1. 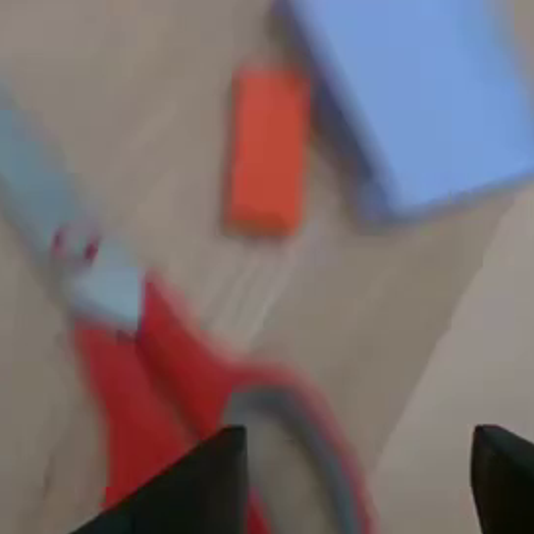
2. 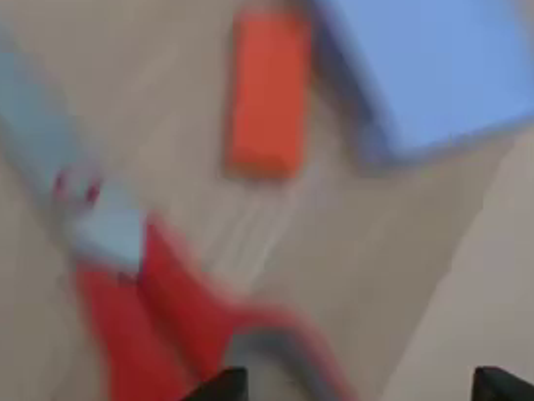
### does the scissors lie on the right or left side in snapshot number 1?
Left

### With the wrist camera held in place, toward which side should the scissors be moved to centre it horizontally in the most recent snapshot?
Right

